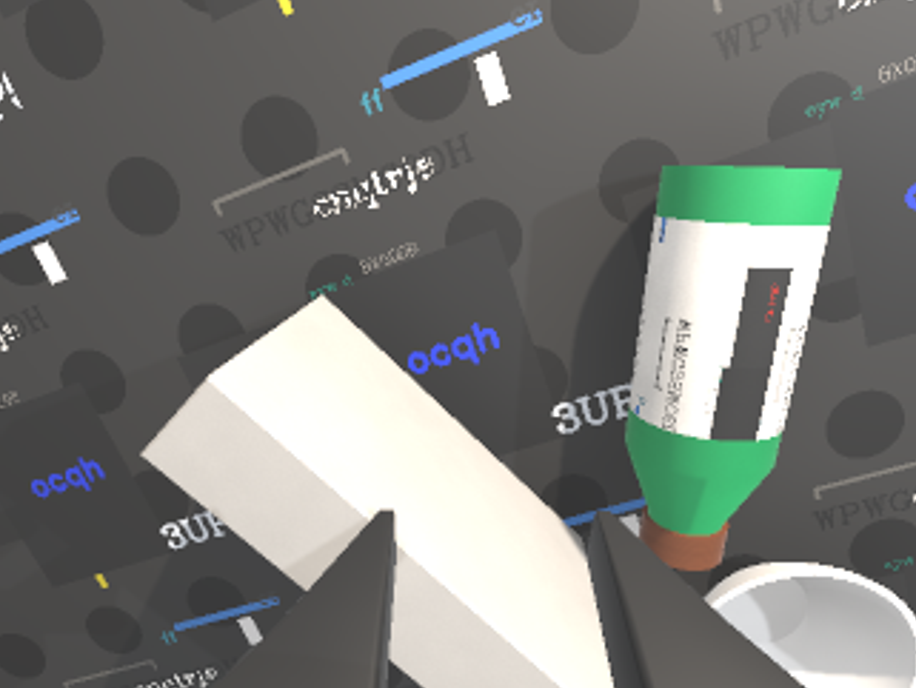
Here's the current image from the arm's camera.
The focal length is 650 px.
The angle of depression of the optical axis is 75 deg.
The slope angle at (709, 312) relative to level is 27 deg.
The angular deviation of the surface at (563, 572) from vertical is 0 deg.
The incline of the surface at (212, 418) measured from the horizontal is 0 deg.
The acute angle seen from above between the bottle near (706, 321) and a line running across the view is 88 deg.
